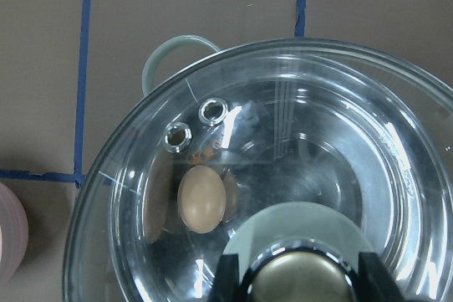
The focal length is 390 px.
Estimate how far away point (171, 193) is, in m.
0.27
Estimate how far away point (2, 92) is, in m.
0.45
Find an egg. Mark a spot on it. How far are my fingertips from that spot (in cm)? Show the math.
Where the fingertips would meet: pixel (298, 277), depth: about 16.0 cm
Egg: pixel (201, 197), depth: about 28.7 cm
Ahead = object depth - fingertip depth = 28.7 - 16.0 = 12.7 cm
Right of the fingertips: about -6.3 cm
Down from the fingertips: about -1.1 cm
Straight-line distance = sqrt(ahead^2 + right^2 + down^2) = sqrt(12.7^2 + (-6.3)^2 + (-1.1)^2) = 14.2 cm
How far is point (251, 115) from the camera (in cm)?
27.2
